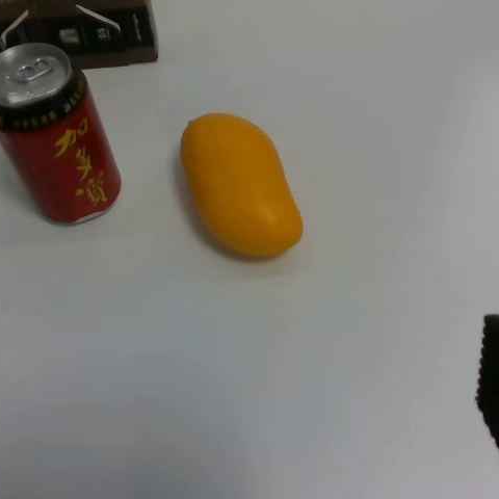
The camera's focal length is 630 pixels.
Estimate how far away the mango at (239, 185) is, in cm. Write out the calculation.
Physical size ~ 6.2 cm
Edge pixels: (195, 202), (282, 170)
Apparent size = sqrt((282 - 195)**2 + (202 - 170)**2) = 93 px
Depth = focal length * physical size / apparent size = 630 * 6.2 / 93 = 42.0 cm
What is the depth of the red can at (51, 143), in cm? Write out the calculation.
Physical size ~ 11.9 cm
Edge pixels: (17, 46), (78, 221)
Apparent size = sqrt((78 - 17)**2 + (221 - 46)**2) = 185 px
Depth = focal length * physical size / apparent size = 630 * 11.9 / 185 = 40.5 cm
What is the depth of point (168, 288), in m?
0.412
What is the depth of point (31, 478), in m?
0.338
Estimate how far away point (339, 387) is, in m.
0.364
